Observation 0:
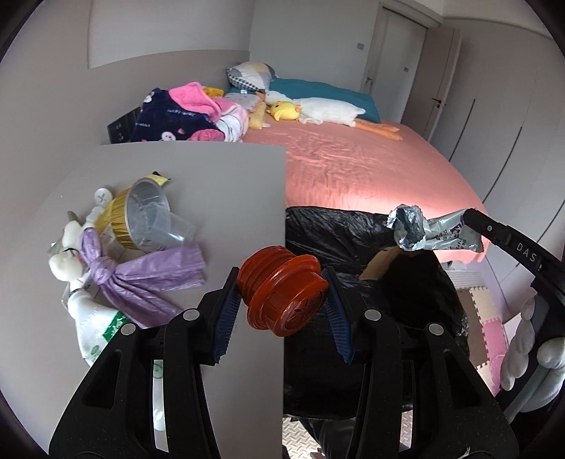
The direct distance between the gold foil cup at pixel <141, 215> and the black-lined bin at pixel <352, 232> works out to 39.9 centimetres.
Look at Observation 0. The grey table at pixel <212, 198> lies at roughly 29.3 centimetres from the camera.
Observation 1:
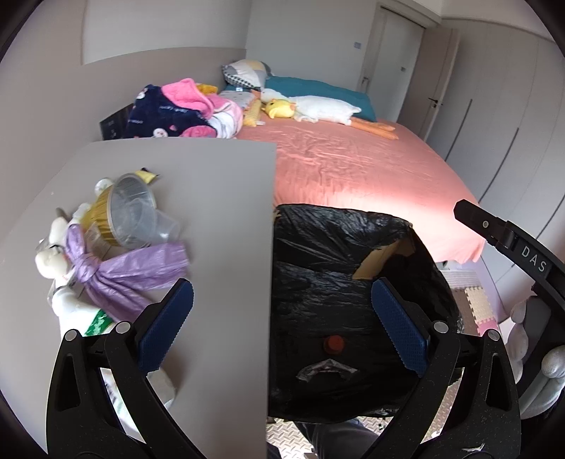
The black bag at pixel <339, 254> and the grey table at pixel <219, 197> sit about 33.1 centimetres from each other.
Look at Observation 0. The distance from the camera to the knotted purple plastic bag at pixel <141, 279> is 17.0 centimetres.
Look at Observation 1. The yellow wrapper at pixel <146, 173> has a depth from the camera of 26.4 centimetres.
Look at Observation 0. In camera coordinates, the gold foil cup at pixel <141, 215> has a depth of 22.0 centimetres.
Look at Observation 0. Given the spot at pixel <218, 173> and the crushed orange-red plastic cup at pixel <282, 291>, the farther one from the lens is the spot at pixel <218, 173>.
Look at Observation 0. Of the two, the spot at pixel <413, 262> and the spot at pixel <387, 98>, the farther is the spot at pixel <387, 98>.
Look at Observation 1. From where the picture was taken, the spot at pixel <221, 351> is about 15.1 centimetres away.
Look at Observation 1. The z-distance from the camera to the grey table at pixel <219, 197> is 28.1 centimetres.
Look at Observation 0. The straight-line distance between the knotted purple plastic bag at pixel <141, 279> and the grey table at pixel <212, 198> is 15.5 centimetres.
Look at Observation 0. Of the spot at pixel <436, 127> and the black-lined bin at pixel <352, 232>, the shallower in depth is the black-lined bin at pixel <352, 232>.
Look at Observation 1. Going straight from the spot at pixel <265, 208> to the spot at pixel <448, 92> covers 295.8 centimetres.
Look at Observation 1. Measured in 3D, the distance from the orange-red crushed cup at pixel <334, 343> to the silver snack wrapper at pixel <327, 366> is 5.4 centimetres.
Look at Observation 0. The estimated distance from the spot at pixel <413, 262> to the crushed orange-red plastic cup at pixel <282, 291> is 45.9 centimetres.
